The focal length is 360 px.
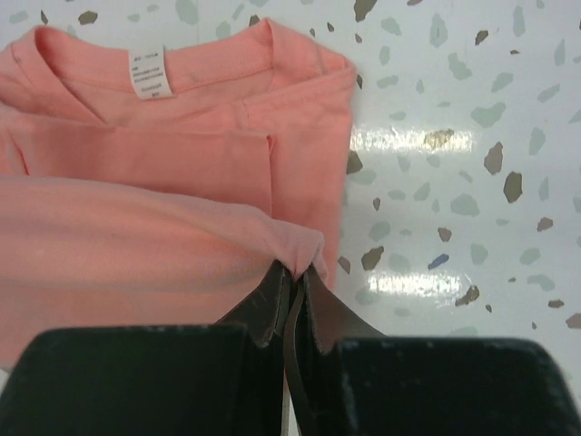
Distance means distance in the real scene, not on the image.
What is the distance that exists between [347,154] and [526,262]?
0.479ft

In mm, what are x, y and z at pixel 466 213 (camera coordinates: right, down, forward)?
(115, -7, 244)

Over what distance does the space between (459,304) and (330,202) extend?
0.391 feet

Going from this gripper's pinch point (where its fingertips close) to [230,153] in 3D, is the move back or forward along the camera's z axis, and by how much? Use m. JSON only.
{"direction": "forward", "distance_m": 0.089}

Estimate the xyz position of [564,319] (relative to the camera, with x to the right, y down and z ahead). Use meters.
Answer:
(0.189, 0.068, 0.250)

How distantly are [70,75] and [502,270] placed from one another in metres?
0.328

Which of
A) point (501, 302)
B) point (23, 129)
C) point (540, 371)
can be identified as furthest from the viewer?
point (501, 302)

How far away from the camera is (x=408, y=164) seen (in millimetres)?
242

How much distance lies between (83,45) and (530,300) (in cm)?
35.8

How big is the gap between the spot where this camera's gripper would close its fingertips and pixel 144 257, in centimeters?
7.4

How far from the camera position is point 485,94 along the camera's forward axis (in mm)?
231

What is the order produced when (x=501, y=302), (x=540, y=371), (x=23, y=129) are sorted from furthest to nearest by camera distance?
(x=501, y=302) → (x=23, y=129) → (x=540, y=371)

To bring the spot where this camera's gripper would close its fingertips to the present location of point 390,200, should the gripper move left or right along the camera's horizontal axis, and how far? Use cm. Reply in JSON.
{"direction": "right", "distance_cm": 6.5}

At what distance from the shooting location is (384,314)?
0.849 ft

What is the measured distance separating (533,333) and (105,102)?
34.4cm

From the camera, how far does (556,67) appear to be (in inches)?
8.88

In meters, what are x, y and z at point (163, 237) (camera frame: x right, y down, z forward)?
(-0.062, 0.006, 0.166)

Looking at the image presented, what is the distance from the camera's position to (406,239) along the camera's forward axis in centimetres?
24.9

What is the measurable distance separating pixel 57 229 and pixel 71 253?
0.013 meters

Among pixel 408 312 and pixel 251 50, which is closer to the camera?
pixel 251 50

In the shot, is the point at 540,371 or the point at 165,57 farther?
the point at 165,57

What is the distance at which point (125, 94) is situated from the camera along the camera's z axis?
246 mm

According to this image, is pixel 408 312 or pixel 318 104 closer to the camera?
pixel 318 104

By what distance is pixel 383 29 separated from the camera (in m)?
0.230

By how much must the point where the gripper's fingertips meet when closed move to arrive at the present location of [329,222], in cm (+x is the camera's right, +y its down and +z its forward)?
(2.3, -1.8, 9.2)

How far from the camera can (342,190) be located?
0.785 ft

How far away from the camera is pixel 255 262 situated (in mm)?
160
